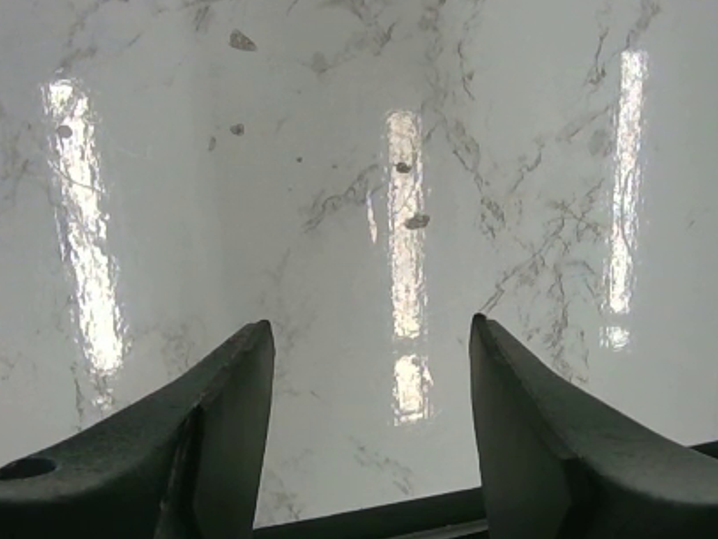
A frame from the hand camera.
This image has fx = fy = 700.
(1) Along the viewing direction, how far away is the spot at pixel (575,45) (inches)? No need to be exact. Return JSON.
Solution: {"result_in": 12}
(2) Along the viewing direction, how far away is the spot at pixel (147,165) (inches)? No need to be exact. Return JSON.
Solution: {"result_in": 11}
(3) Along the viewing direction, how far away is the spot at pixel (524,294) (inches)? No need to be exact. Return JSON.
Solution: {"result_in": 13}
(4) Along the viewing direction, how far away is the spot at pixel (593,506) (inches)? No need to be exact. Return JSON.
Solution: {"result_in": 3}
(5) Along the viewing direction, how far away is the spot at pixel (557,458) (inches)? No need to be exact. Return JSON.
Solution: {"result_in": 3}
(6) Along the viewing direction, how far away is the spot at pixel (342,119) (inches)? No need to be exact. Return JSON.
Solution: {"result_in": 11}
